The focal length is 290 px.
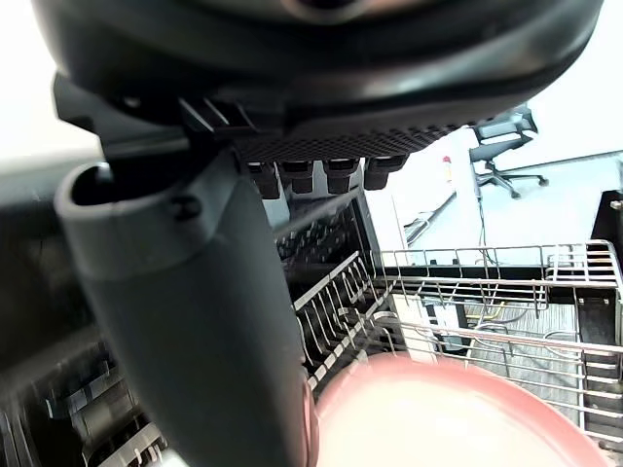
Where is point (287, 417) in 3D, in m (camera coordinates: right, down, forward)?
(-0.007, 0.045, 0.073)

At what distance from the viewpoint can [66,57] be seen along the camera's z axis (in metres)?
0.04

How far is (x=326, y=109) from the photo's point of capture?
0.05 meters

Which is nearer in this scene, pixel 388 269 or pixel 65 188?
pixel 65 188

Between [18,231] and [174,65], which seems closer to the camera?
[174,65]

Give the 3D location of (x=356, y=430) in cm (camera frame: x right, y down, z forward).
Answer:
(2.9, 14.4, 21.9)

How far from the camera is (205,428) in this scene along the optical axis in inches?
2.39

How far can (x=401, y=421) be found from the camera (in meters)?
0.22

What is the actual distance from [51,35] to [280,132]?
38 mm

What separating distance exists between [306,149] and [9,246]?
9.66 inches

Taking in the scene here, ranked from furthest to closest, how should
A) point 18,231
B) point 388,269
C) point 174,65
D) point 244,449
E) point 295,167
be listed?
point 388,269
point 18,231
point 295,167
point 244,449
point 174,65

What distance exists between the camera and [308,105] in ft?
0.17

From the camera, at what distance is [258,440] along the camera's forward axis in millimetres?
67

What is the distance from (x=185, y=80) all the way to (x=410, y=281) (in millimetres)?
515

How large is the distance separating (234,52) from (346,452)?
0.25m

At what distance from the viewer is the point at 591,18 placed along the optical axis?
4.4 cm

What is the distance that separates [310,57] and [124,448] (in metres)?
0.33

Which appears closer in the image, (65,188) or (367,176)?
(65,188)

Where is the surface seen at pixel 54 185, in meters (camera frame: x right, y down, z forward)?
(-0.192, -0.039, 0.211)

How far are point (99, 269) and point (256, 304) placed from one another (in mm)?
28

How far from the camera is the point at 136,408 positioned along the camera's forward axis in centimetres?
26.2

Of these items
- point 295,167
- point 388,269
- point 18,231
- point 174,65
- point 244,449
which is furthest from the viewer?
point 388,269

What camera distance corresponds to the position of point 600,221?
0.35m
